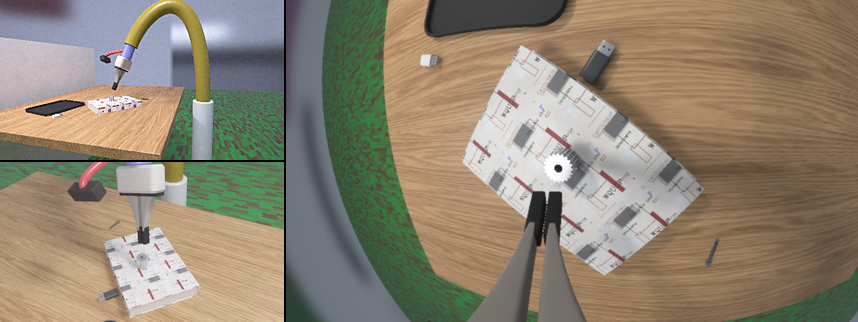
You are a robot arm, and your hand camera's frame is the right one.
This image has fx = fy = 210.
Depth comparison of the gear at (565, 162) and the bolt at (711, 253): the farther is the bolt.
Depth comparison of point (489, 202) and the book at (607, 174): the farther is point (489, 202).
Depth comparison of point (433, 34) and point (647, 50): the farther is point (433, 34).
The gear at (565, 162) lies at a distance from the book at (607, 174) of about 0.042 m.
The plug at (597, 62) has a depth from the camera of 0.172 m.
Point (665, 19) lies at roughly 0.154 m from the camera.
